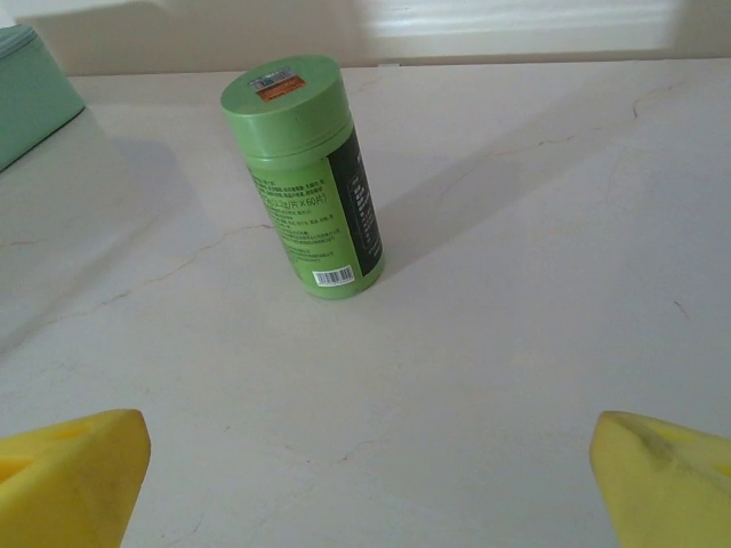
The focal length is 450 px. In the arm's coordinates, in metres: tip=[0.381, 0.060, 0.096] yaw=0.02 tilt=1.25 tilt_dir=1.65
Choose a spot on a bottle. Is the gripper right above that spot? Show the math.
Bottle: at (308, 183)
Where the gripper would land: (414, 540)
Offset right in the picture ≈ -0.026 m
Offset up in the picture ≈ 0.112 m
Picture right, in the arm's axes = (cos(yaw), sin(yaw)) = (cos(0.02), sin(0.02)) = (1.000, 0.020)
Picture up, in the arm's axes = (-sin(yaw), cos(yaw)) = (-0.020, 1.000)
Move = offset right × picture right + offset up × picture up = -0.026 × (1.000, 0.020) + 0.112 × (-0.020, 1.000) = (-0.028, 0.111) m
Target = tip + move = (0.381, 0.060) + (-0.028, 0.111) = (0.353, 0.171) m
Length of the move = √((-0.028)² + 0.111²) = 0.114 m
Lined up (within 0.02 m)? 0.114 ≥ 0.02, so no
